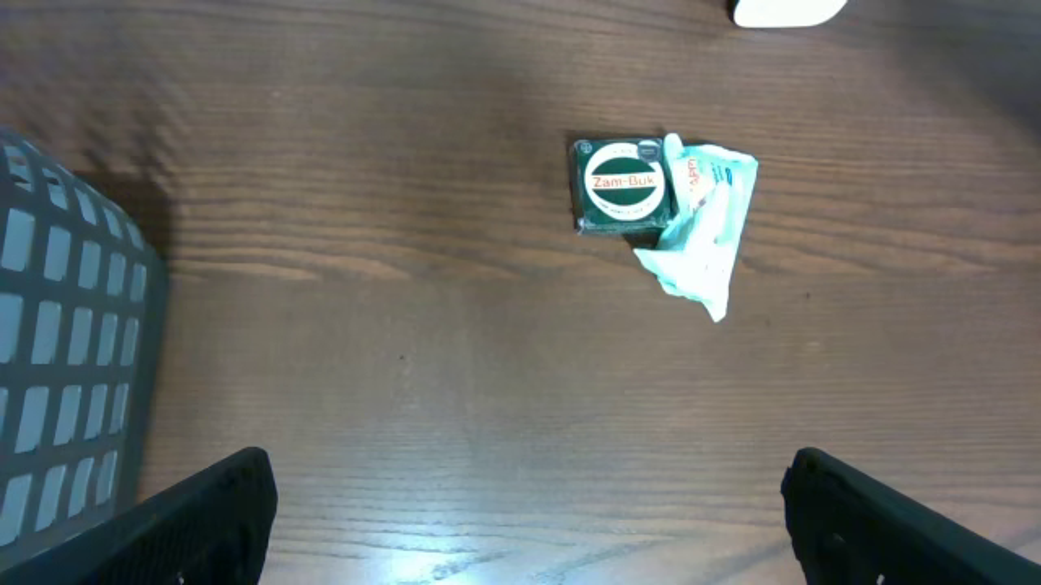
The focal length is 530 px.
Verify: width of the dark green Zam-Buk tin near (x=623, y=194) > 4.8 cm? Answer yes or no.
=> Yes.
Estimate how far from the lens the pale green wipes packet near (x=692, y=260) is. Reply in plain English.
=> Around 34.6 cm.
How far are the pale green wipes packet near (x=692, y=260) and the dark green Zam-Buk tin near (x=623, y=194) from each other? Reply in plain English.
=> That's roughly 6.4 cm.
